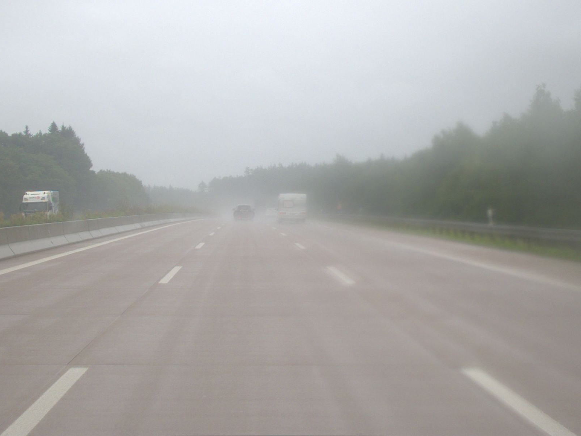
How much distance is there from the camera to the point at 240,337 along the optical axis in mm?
14015

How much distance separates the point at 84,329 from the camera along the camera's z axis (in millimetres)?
14874

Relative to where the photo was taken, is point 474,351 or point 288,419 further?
point 474,351

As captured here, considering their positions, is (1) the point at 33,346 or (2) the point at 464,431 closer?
(2) the point at 464,431

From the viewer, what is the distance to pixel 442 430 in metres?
8.49

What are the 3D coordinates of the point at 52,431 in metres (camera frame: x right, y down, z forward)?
(-1.59, 1.41, 8.26)

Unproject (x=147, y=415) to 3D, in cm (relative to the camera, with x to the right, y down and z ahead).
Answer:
(-103, 141, 891)

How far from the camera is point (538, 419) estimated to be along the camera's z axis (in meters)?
8.95

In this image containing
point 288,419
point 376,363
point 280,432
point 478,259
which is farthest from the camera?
point 478,259

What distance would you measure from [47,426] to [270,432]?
5.12 ft

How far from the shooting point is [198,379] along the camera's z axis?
10.8 metres

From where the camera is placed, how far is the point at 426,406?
30.6 ft

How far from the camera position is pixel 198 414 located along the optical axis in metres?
8.96

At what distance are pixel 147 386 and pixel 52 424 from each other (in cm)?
163

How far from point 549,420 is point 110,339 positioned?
6.24 metres

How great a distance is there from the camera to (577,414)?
30.1ft

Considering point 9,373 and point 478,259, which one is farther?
point 478,259

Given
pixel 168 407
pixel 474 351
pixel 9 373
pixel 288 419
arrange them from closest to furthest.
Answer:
1. pixel 288 419
2. pixel 168 407
3. pixel 9 373
4. pixel 474 351

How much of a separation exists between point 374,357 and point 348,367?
70 cm

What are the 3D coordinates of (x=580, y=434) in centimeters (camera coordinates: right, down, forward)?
(188, 140, 812)

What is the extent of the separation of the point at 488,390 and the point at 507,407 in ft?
2.57

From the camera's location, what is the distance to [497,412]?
9046 mm

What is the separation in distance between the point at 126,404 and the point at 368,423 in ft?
6.07
